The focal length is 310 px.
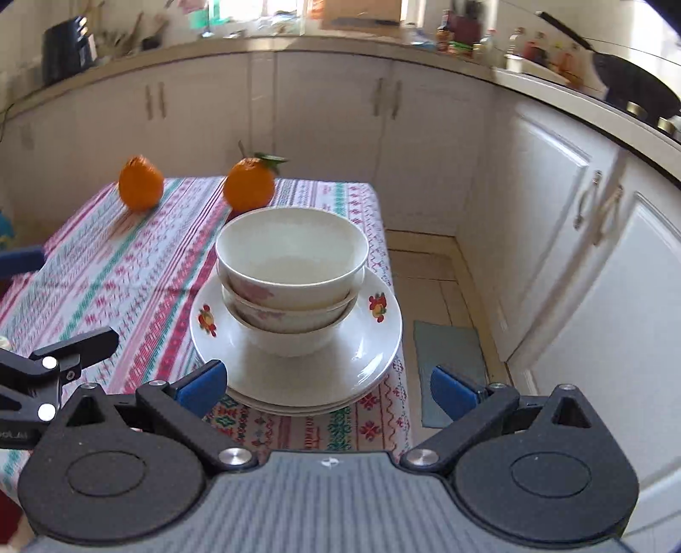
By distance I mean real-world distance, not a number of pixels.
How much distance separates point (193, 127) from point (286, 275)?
1023 millimetres

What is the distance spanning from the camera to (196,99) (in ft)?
2.887

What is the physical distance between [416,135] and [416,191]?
0.730 feet

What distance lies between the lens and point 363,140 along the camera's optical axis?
3.285ft

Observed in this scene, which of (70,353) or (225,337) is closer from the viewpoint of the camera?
(70,353)

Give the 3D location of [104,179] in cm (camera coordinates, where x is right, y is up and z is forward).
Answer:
(-100.4, 50.1, 106.3)

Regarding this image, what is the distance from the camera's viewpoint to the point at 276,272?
25.6 centimetres

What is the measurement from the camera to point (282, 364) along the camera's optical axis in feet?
0.800

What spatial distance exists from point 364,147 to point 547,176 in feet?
2.059

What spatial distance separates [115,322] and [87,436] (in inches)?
11.70

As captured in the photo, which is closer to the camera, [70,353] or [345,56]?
[70,353]

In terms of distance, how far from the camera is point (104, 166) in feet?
3.344

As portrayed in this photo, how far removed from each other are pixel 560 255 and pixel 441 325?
52.2 centimetres

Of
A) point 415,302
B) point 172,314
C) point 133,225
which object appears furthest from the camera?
point 415,302

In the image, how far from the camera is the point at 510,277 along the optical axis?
0.804 metres

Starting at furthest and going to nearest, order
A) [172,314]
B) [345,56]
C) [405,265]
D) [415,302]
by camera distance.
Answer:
1. [405,265]
2. [415,302]
3. [345,56]
4. [172,314]

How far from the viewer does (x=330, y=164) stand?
42.18 inches

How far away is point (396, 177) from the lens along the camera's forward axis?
109.5 cm

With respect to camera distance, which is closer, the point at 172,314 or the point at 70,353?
the point at 70,353

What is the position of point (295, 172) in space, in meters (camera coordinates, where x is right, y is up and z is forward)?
(-0.131, 0.443, 1.097)

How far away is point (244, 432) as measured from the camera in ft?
0.733

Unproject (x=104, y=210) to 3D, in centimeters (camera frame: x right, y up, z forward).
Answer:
(-40.3, 14.6, 44.1)

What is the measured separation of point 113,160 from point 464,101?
54.49 inches
